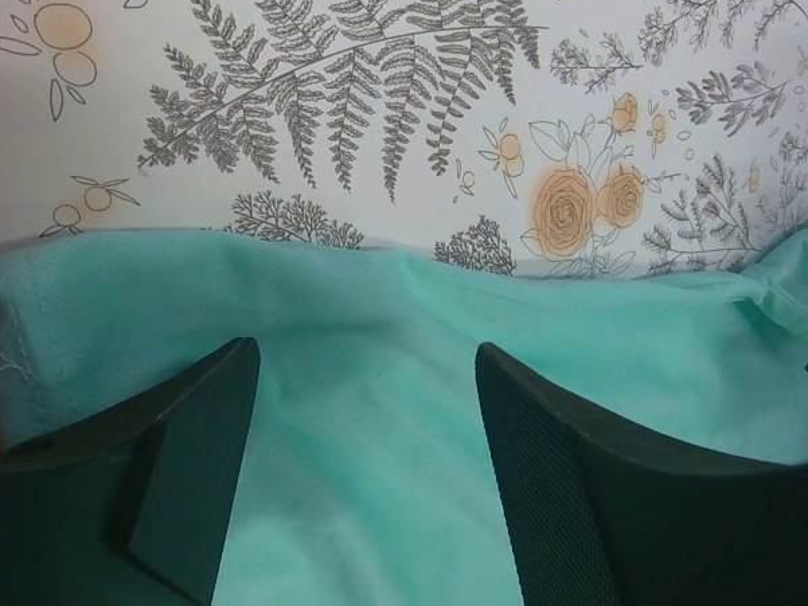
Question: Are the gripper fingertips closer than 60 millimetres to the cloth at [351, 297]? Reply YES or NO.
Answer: YES

